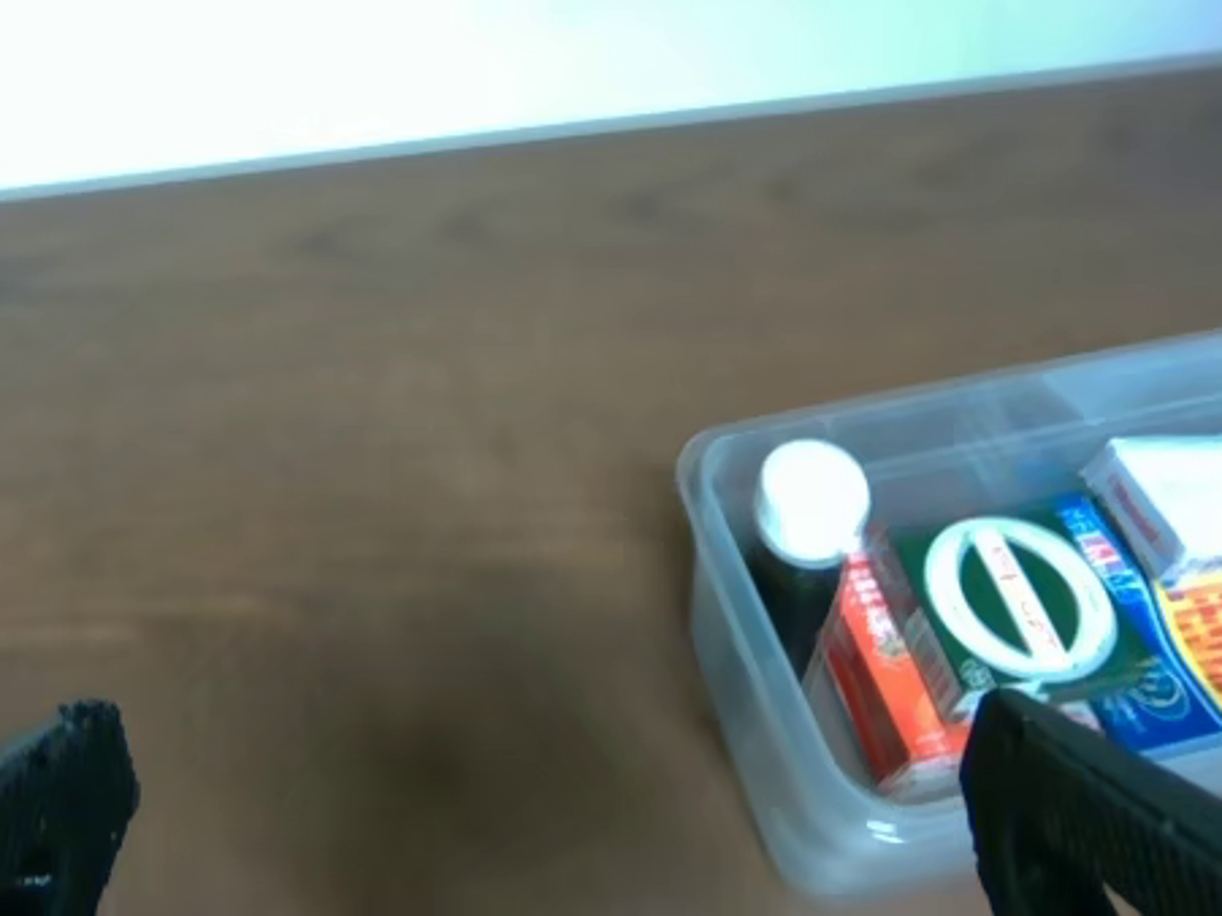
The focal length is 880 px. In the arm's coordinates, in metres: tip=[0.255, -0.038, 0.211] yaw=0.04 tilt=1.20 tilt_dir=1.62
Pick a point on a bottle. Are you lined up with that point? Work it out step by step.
Bottle: at (811, 491)
Spot straight below the gripper: below the picture
Offset right in the picture ≈ 0.080 m
Offset up in the picture ≈ 0.118 m
Picture right, in the arm's axes = (cos(yaw), sin(yaw)) = (cos(0.04), sin(0.04)) = (0.999, 0.040)
Picture up, in the arm's axes = (-sin(yaw), cos(yaw)) = (-0.040, 0.999)
Move = offset right × picture right + offset up × picture up = 0.080 × (0.999, 0.040) + 0.118 × (-0.040, 0.999) = (0.075, 0.121) m
Goal = tip + move = (0.255, -0.038) + (0.075, 0.121) = (0.330, 0.083) m
Length of the move = √(0.075² + 0.121²) = 0.142 m
Lined up (within 0.02 m)? 0.142 ≥ 0.02, so no
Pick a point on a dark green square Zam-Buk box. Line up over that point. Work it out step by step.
Dark green square Zam-Buk box: at (1012, 619)
Spot straight below the gripper: below the picture
Offset right in the picture ≈ 0.151 m
Offset up in the picture ≈ 0.106 m
Picture right, in the arm's axes = (cos(yaw), sin(yaw)) = (cos(0.04), sin(0.04)) = (0.999, 0.040)
Picture up, in the arm's axes = (-sin(yaw), cos(yaw)) = (-0.040, 0.999)
Move = offset right × picture right + offset up × picture up = 0.151 × (0.999, 0.040) + 0.106 × (-0.040, 0.999) = (0.147, 0.112) m
Goal = tip + move = (0.255, -0.038) + (0.147, 0.112) = (0.402, 0.074) m
Length of the move = √(0.147² + 0.112²) = 0.185 m
Lined up before moving (within 0.02 m)? 0.185 ≥ 0.02, so no
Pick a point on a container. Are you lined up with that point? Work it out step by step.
Container: at (968, 445)
Spot straight below the gripper: below the picture
Offset right in the picture ≈ 0.158 m
Offset up in the picture ≈ 0.174 m
Picture right, in the arm's axes = (cos(yaw), sin(yaw)) = (cos(0.04), sin(0.04)) = (0.999, 0.040)
Picture up, in the arm's axes = (-sin(yaw), cos(yaw)) = (-0.040, 0.999)
Move = offset right × picture right + offset up × picture up = 0.158 × (0.999, 0.040) + 0.174 × (-0.040, 0.999) = (0.151, 0.180) m
Goal = tip + move = (0.255, -0.038) + (0.151, 0.180) = (0.406, 0.142) m
Length of the move = √(0.151² + 0.180²) = 0.235 m
Lined up (within 0.02 m)? 0.235 ≥ 0.02, so no
